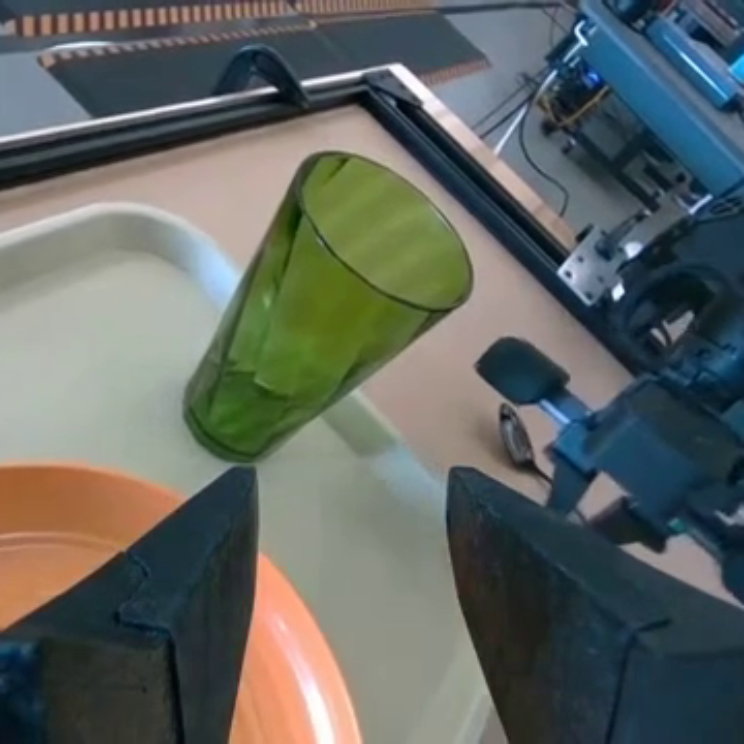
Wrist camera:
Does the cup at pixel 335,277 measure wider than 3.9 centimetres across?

Yes

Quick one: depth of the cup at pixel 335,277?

Around 0.256 metres

